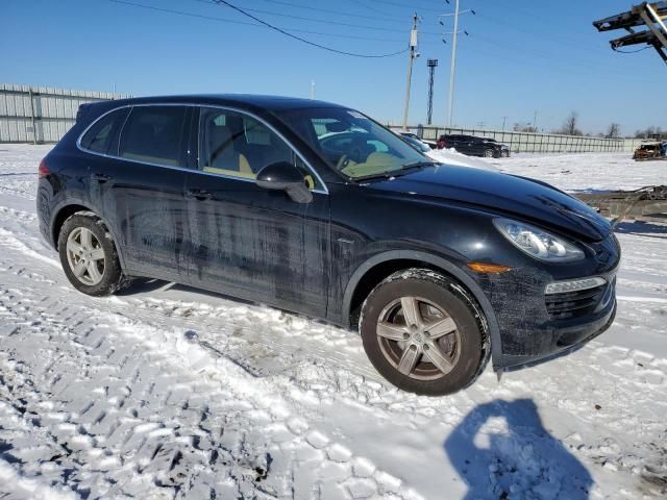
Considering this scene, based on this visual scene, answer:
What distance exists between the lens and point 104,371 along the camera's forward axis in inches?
125

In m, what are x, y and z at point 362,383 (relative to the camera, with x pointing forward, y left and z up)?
(3.13, -0.18, -0.84)

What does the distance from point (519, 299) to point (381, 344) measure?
2.84 ft

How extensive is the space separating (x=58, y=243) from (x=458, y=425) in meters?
3.85

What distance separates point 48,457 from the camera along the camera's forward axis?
2.38 m

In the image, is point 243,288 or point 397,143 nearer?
point 243,288

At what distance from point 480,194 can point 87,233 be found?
133 inches

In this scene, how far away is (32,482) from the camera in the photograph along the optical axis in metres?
2.21

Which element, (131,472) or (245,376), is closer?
(131,472)

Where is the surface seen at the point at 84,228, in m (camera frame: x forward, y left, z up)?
(4.40, 2.20, 0.19)

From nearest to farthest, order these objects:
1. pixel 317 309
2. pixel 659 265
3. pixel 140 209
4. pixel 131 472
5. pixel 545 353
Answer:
pixel 131 472
pixel 545 353
pixel 317 309
pixel 140 209
pixel 659 265

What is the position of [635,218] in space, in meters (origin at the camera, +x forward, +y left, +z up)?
(7.31, -4.43, 0.47)

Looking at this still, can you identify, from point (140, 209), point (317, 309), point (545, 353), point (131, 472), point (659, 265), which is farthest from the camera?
point (659, 265)

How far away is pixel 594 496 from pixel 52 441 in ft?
8.56

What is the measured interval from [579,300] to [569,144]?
6025 centimetres

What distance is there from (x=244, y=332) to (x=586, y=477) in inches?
94.9

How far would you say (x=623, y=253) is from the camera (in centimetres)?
649

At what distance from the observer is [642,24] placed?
7.26m

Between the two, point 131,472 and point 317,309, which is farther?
point 317,309

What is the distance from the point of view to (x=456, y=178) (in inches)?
138

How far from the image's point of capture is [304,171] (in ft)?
10.9

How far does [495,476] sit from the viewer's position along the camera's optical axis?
2.36m

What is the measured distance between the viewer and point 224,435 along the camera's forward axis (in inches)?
102
